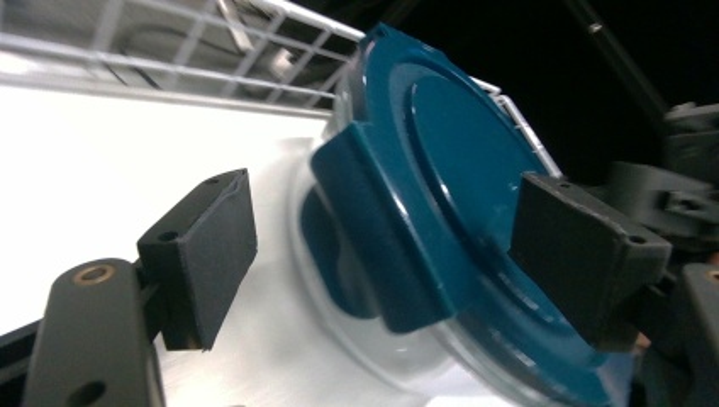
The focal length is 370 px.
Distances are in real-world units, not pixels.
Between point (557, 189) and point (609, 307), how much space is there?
3.5 cm

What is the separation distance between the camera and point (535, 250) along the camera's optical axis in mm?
113

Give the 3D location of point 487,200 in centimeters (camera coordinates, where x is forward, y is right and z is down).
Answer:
(18.9, 6.6, -0.1)

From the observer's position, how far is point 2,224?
0.201m

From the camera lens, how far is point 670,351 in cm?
7.2

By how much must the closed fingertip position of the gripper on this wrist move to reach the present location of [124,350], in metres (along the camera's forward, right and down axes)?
(-0.054, -0.039, 0.026)

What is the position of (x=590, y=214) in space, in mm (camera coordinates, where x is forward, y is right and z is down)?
(87, 55, 3)

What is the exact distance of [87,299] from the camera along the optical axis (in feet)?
0.207

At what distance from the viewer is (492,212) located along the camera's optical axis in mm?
186

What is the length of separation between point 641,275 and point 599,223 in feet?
0.045

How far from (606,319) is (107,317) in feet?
0.331

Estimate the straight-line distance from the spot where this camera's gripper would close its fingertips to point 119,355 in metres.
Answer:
0.073

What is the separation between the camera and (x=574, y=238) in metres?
0.092

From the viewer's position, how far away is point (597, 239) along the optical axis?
0.085 meters

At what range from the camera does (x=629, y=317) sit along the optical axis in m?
0.083

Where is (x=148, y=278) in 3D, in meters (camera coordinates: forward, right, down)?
(0.075, -0.043, 0.015)

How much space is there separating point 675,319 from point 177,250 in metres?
0.098

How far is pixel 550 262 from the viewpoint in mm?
102
